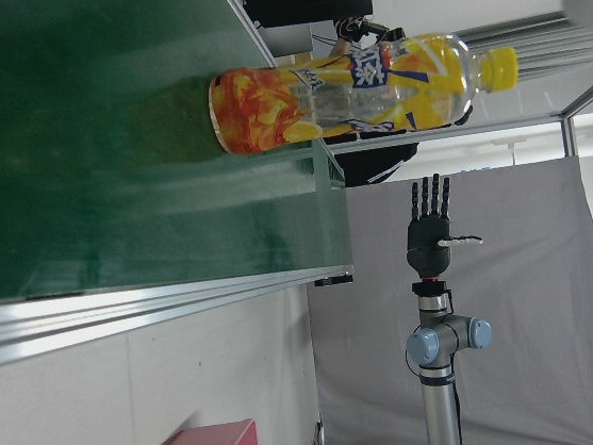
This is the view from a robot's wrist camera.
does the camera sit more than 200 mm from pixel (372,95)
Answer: yes
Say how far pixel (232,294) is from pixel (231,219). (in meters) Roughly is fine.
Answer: 0.06 m
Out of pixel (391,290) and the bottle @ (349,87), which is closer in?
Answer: the bottle @ (349,87)
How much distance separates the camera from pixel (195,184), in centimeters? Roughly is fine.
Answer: 32 cm
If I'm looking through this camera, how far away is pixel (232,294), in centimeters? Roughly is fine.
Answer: 36 cm
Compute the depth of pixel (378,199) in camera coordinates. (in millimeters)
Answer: 1679 mm
